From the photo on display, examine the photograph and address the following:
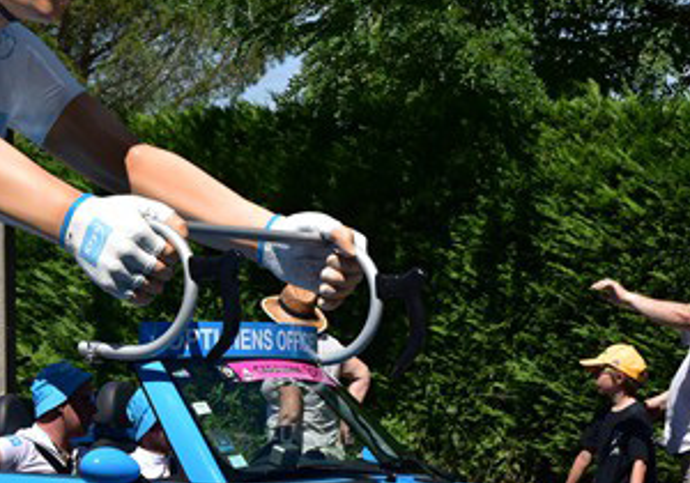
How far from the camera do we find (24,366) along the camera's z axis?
1811 centimetres

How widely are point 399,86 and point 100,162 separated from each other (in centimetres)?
873

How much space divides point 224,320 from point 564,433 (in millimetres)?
7419

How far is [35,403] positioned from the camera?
29.4ft

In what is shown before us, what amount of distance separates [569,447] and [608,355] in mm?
3435

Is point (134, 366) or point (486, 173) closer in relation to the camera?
point (134, 366)

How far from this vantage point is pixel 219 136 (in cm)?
1689

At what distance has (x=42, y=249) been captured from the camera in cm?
1806

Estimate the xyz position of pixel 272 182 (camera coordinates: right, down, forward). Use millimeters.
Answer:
(-506, -410, 16409)

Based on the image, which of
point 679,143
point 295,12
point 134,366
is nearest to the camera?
point 134,366

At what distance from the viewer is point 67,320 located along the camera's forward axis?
1784 centimetres

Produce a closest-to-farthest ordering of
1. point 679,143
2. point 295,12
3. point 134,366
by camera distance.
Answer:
point 134,366 → point 679,143 → point 295,12

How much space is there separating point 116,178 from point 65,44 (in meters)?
48.9

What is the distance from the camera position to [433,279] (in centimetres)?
1563

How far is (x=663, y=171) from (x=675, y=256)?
534 millimetres

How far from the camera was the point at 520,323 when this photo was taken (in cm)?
1521

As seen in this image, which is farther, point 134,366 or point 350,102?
point 350,102

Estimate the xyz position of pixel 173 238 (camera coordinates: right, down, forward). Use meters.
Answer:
(-0.46, -0.01, 6.34)

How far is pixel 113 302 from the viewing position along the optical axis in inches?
675

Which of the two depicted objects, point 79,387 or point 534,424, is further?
point 534,424

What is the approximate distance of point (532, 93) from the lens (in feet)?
51.2

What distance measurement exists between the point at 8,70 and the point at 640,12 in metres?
10.1

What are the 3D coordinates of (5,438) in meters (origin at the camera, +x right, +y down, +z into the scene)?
(-1.24, 0.72, 8.57)
